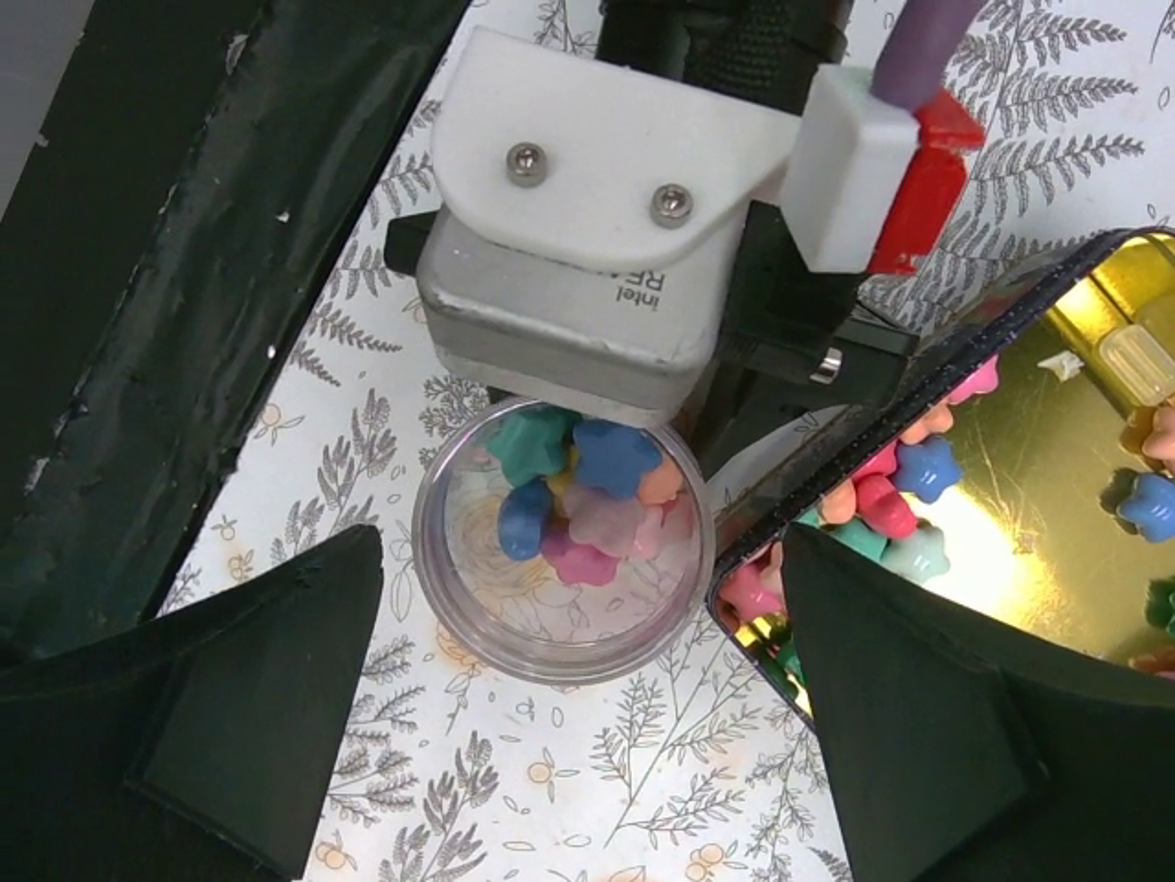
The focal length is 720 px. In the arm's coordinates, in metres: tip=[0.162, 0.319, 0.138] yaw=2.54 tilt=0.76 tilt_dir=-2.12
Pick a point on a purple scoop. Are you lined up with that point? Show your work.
Purple scoop: at (928, 32)
Spot straight below the gripper: (592, 503)
Offset right in the image ~ 0.040 m
Offset up in the image ~ 0.070 m
Image right, in the arm's axes = (cos(yaw), sin(yaw)) = (cos(2.54), sin(2.54)) = (-0.824, 0.566)
Image up, in the arm's axes = (-sin(yaw), cos(yaw)) = (-0.566, -0.824)
Move = offset right * image right + offset up * image up = 0.040 * (-0.824, 0.566) + 0.070 * (-0.566, -0.824) = (-0.073, -0.035) m
Target = tip + move = (0.162, 0.319) + (-0.073, -0.035) = (0.089, 0.284) m
Distance to move = sqrt((-0.073)**2 + (-0.035)**2) = 0.081 m
Lined up (within 0.02 m)? 0.081 >= 0.02, so no
